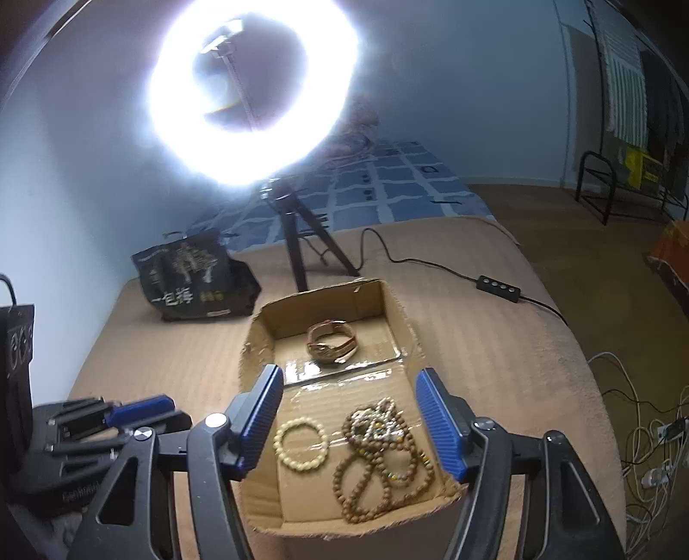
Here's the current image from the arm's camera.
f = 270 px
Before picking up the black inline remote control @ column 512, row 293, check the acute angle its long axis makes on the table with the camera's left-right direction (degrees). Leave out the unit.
42
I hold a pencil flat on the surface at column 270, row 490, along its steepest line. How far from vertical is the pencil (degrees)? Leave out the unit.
10
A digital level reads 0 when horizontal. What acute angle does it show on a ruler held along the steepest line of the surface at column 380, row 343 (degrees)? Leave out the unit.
0
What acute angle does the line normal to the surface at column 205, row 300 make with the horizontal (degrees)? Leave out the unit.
18
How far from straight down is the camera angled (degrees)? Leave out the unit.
53
